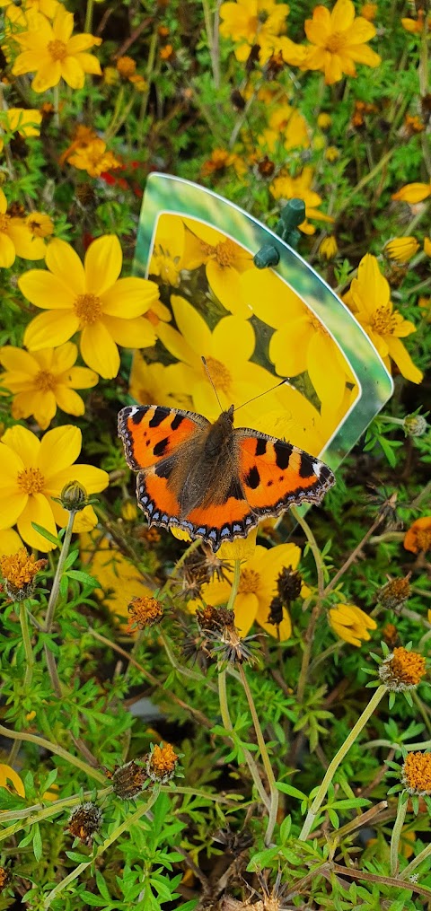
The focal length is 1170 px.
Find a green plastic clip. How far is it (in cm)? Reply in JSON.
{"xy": [284, 233], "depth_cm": 29.1}
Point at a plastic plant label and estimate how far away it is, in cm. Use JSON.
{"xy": [248, 327], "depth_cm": 30.3}
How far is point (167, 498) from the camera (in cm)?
26.9
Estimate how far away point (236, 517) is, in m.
0.253
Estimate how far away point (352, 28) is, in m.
0.349
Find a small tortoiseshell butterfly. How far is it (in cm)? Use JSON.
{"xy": [213, 472], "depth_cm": 26.8}
